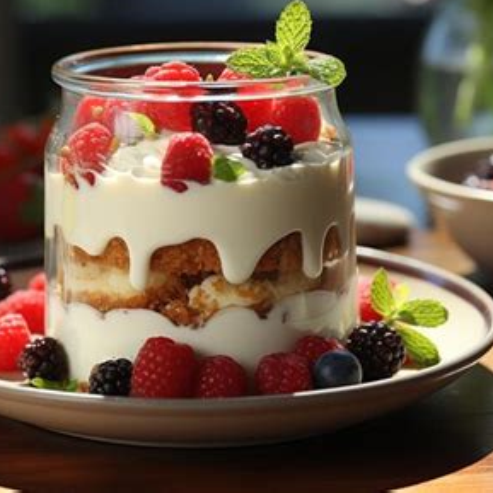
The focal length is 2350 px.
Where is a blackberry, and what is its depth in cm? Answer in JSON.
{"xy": [377, 350], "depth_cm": 76.0}
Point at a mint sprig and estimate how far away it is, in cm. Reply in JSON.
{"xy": [287, 52], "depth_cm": 76.5}
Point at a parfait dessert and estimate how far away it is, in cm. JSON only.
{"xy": [198, 203], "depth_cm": 74.3}
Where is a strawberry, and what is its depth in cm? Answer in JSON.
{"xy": [12, 208], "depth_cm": 100.3}
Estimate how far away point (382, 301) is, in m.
0.788
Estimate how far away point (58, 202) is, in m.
0.776
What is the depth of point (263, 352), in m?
0.757
